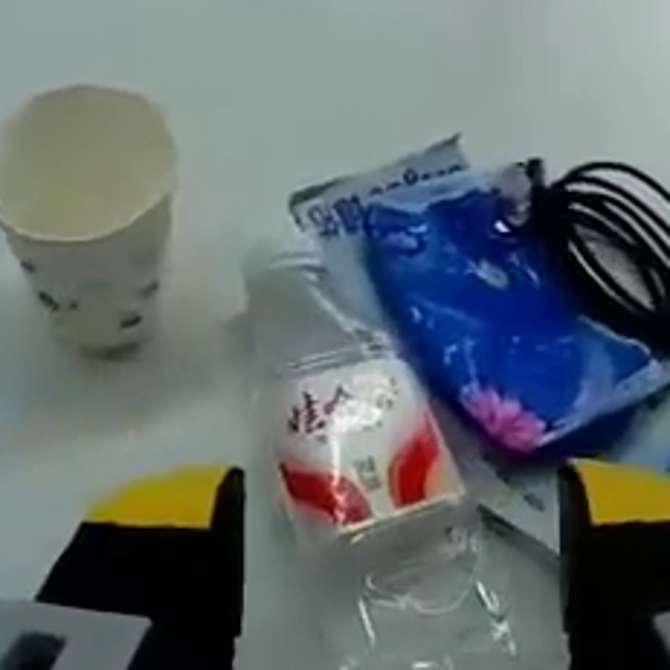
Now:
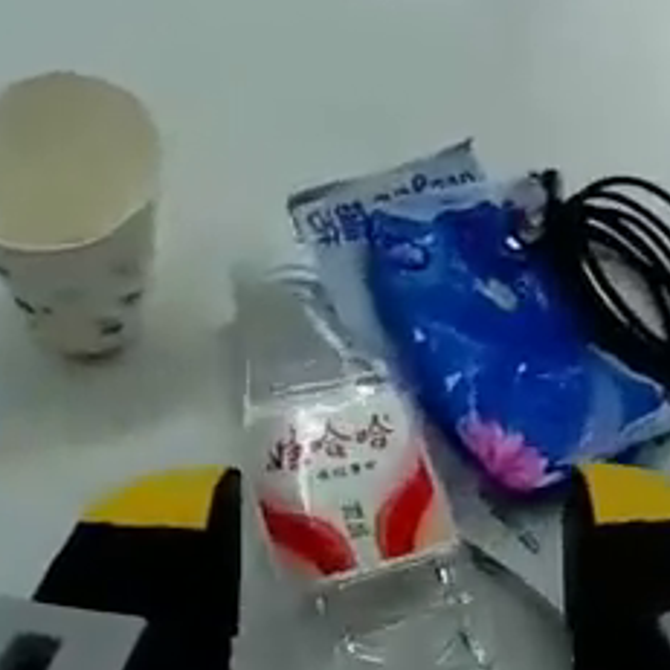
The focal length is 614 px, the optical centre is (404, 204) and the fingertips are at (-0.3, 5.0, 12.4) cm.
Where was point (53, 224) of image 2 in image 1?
[77, 218]
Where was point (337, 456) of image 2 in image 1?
[348, 416]
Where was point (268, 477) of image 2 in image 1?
[286, 440]
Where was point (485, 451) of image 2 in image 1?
[486, 415]
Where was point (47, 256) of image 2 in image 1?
[73, 246]
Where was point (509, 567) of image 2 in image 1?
[515, 525]
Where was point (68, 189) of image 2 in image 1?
[90, 185]
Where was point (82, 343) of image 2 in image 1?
[103, 337]
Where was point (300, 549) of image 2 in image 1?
[317, 503]
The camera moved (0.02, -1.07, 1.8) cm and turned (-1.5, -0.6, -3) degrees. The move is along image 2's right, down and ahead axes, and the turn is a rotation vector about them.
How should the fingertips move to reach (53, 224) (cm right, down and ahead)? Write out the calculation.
In image 1: (77, 218)
Lens distortion: large, but it mostly cancels out here
Corrected for the turn = (77, 218) rotated by (1.5, 0.6, 3) degrees = (85, 185)
Parallax in y = 185 - 224 = -39 px
Pixels from centre = 185 - 204 = -19 px
Depth = (focal length · move down - pixels from centre · move ahead) / parallax = (614 · (-1.07) - (-19) · 1.8) / (-39) = (-656.98 - (-34.2)) / (-39) = -622.78 / (-39) = 16.0 cm
Right of the camera ≈ -10.4 cm
Down from the camera ≈ 0.6 cm
From the fingertips = (right, down, depth) - fingertips = (-10.4, 0.6, 16.0) - (-0.3, 5.0, 12.4) = (-10.1, -4.4, 3.6) cm
If I closed now, would that point be between the fingertips? no
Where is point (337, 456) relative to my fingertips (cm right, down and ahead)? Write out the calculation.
In image 1: (348, 416)
Lens distortion: too large to triangulate
Depth ≈ 14.7 cm
Right of the camera ≈ -1.7 cm
Down from the camera ≈ 6.4 cm
From the fingertips = (right, down, depth) - fingertips = (-1.7, 6.4, 14.7) - (-0.3, 5.0, 12.4) = (-1.4, 1.4, 2.3) cm
If I closed now, would that point be between the fingertips? no
